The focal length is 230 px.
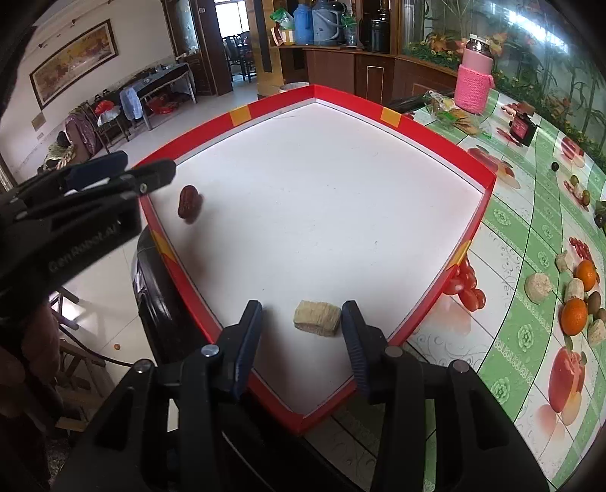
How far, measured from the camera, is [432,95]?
0.912ft

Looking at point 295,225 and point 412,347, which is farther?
point 295,225

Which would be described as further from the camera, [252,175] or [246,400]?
[252,175]

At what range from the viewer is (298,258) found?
14.9cm

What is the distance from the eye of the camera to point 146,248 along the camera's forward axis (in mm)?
167

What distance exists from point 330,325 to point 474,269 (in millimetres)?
121

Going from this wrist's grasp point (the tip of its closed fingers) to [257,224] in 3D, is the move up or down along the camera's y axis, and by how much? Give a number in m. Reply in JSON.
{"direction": "up", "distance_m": 0.055}

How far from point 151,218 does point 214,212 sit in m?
0.052

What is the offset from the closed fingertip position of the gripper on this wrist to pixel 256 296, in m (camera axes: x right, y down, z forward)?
(-0.027, -0.009, 0.007)

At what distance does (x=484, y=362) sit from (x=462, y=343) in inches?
0.95

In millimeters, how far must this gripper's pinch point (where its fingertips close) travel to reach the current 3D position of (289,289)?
17

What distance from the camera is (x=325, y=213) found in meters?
0.168

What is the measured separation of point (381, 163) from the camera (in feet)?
0.657

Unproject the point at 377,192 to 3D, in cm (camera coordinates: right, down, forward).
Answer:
(6.2, -4.7, 17.9)

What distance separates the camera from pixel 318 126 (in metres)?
0.242

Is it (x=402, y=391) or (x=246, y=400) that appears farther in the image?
(x=246, y=400)

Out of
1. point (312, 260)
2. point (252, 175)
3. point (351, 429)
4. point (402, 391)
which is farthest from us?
point (252, 175)

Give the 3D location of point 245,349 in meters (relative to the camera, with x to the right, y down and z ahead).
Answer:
(-0.021, 0.039, 0.083)

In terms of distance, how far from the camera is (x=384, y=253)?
0.486 feet

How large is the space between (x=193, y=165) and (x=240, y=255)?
13.2 centimetres

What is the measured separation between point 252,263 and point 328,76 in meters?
1.607

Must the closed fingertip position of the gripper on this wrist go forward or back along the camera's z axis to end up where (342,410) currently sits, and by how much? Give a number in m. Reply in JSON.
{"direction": "back", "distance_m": 0.028}

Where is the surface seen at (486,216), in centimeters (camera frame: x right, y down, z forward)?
(17.7, -3.1, 16.9)

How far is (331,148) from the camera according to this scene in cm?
21.5

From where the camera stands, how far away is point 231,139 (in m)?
0.236

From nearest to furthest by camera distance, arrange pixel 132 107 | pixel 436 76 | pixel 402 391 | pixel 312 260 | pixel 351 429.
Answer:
1. pixel 402 391
2. pixel 351 429
3. pixel 312 260
4. pixel 436 76
5. pixel 132 107

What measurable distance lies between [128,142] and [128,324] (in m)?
2.892
